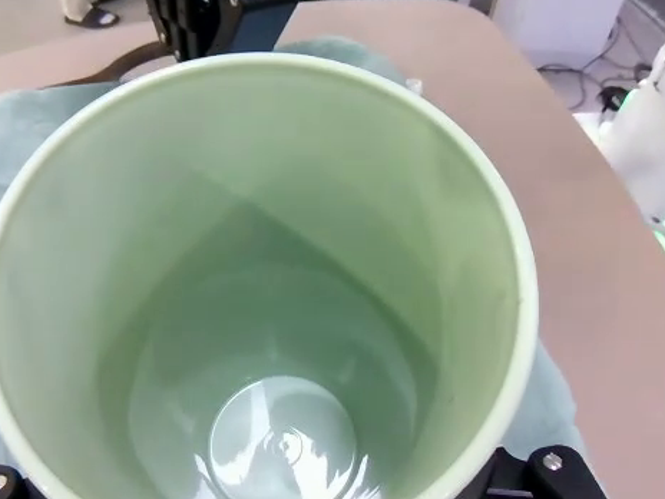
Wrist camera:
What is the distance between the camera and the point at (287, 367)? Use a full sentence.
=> The point at (287, 367) has a depth from the camera of 186 millimetres.
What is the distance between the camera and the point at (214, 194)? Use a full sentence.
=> The point at (214, 194) has a depth from the camera of 133 millimetres.
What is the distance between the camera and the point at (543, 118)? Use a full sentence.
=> The point at (543, 118) has a depth from the camera of 386 millimetres.
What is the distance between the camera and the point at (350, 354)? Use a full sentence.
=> The point at (350, 354) has a depth from the camera of 171 millimetres.
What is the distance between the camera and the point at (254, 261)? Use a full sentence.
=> The point at (254, 261) has a depth from the camera of 153 millimetres.
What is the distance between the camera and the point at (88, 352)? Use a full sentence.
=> The point at (88, 352) has a depth from the camera of 115 millimetres.
